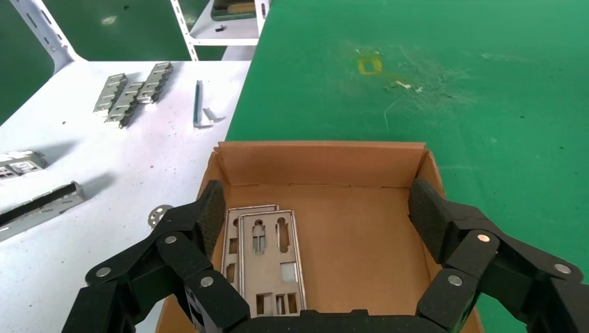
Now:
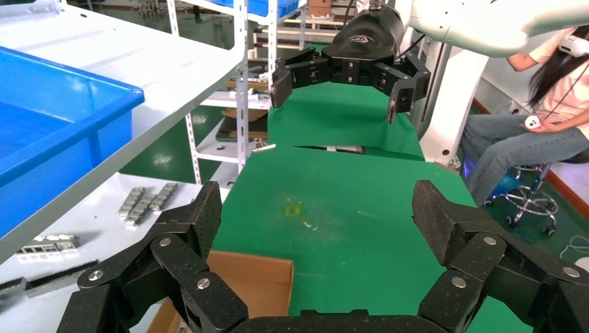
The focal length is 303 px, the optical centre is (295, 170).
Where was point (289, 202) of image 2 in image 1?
[360, 55]
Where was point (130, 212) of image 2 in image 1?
[111, 110]
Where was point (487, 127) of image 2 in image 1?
out of view
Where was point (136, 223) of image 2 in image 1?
[122, 123]
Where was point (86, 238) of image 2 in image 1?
[55, 154]
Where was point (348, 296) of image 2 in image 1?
[528, 198]
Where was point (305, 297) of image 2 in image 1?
hidden
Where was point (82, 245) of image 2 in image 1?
[51, 165]
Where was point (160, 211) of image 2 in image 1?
[155, 103]
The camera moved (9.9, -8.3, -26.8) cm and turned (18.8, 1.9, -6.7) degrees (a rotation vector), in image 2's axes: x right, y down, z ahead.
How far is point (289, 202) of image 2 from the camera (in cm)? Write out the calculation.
In image 1: (360, 55)
Lens distortion: small
Without the rotation = (360, 55) rotated by (-18.8, -1.9, 6.7) degrees = (352, 167)
Disparity in x = 352 - 289 = 63 px
Pixels from centre = 352 - 295 = 57 px
Depth = (focal length * move right - pixels from centre * move ahead) / disparity = (303 * 9.9 - 57 * (-26.8)) / 63 = (2999.7 - (-1527.6)) / 63 = 4527.3 / 63 = 71.9 cm
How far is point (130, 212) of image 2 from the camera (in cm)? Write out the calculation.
In image 1: (111, 110)
Lens distortion: small
Without the rotation = (111, 110) rotated by (-18.8, -1.9, 6.7) degrees = (104, 188)
Disparity in x = 104 - 130 = -26 px
Pixels from centre = 104 - 295 = -191 px
Depth = (focal length * move right - pixels from centre * move ahead) / disparity = (303 * 9.9 - (-191) * (-26.8)) / (-26) = (2999.7 - 5118.8) / (-26) = -2119.1 / (-26) = 81.5 cm
